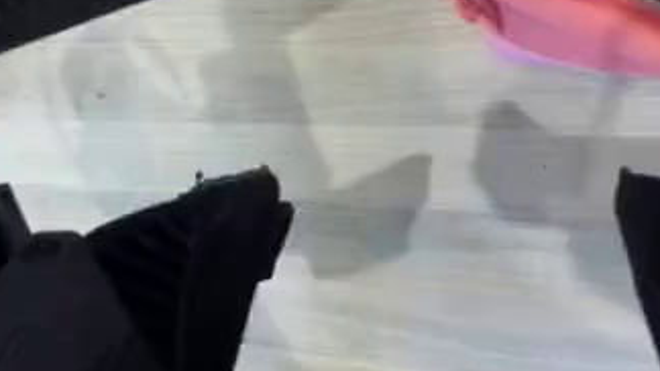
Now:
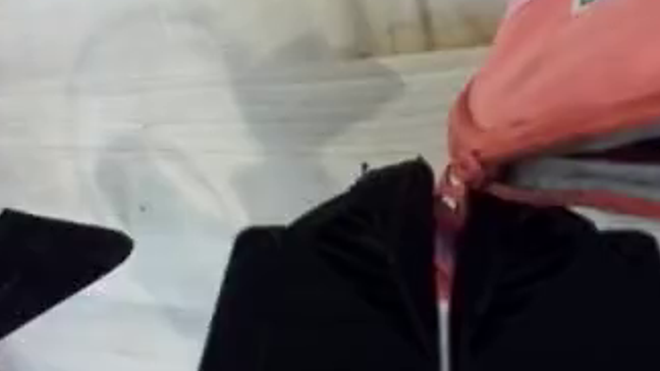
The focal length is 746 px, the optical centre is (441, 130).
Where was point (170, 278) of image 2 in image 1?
[111, 161]
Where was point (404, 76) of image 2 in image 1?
out of view
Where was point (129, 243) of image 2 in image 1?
out of view
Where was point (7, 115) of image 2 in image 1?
out of view
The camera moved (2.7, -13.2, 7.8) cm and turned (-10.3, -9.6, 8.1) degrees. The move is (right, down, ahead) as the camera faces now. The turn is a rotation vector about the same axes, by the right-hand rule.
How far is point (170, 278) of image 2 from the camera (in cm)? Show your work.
Same point in image 1: (111, 161)
Lens distortion: small
With the camera's turn undone = (111, 161) rotated by (10.3, 9.6, -8.1) degrees = (248, 64)
Disparity in y = 64 - 278 = -214 px
Pixels from centre = 64 - 130 = -66 px
Depth = (focal length * move down - pixels from centre * move ahead) / disparity = (746 * (-13.2) - (-66) * 7.8) / (-214) = (-9847.2 - (-514.8)) / (-214) = -9332.4 / (-214) = 43.6 cm
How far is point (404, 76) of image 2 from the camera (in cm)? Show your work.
Same point in image 1: out of view, so can't triangulate
Depth by eye ~ 31.0 cm
